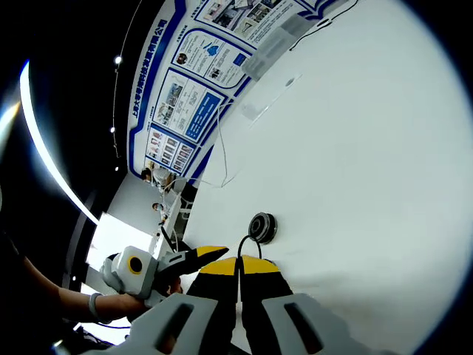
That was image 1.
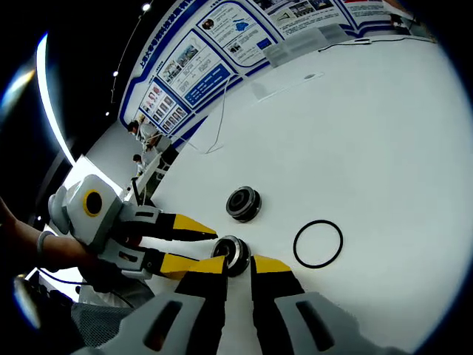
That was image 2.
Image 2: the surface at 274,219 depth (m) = 0.16
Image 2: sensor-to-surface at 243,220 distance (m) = 0.18
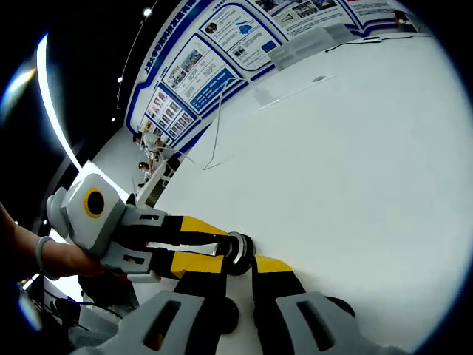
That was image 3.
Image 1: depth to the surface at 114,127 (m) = 2.16
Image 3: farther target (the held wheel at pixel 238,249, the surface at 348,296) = held wheel at pixel 238,249
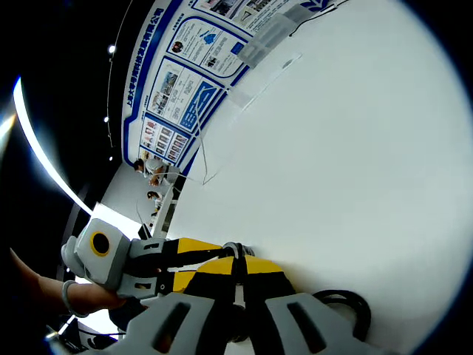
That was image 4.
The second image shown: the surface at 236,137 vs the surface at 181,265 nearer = surface at 181,265
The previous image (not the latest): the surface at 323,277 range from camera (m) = 0.08
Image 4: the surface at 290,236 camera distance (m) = 0.11
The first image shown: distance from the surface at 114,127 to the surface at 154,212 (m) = 2.65
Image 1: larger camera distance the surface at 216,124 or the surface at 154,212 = surface at 154,212
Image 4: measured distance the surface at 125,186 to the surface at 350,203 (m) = 4.91
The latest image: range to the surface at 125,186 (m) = 3.66
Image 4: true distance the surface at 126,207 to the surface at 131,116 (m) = 2.53
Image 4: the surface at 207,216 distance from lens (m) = 0.28
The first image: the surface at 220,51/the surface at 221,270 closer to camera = surface at 221,270
